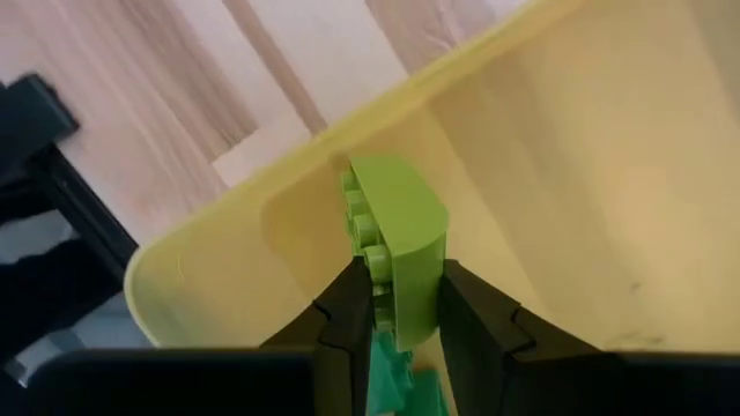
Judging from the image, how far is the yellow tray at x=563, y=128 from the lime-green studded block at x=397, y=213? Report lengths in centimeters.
8 centimeters
